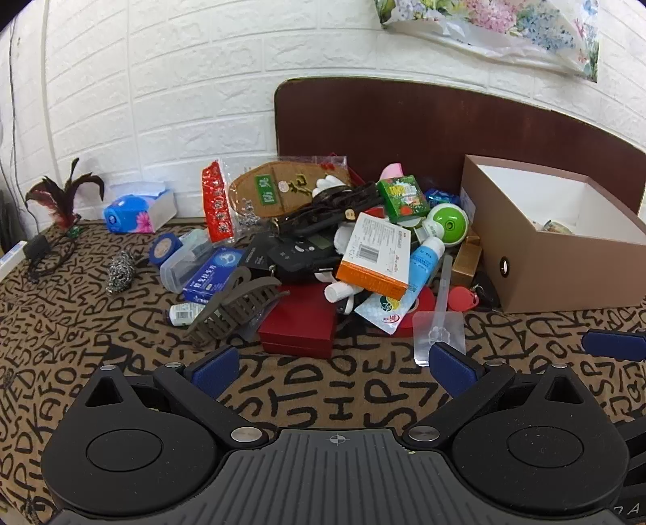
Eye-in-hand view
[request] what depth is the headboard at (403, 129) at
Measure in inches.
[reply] 18.2 in
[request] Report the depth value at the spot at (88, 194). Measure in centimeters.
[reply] 53.7 cm
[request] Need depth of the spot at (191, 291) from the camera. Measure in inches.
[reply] 12.8 in
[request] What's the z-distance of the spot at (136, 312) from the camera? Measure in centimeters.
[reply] 33.2 cm
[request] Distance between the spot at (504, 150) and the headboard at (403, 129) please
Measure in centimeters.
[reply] 19.3 cm
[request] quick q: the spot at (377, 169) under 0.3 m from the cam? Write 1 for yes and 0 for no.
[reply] 0
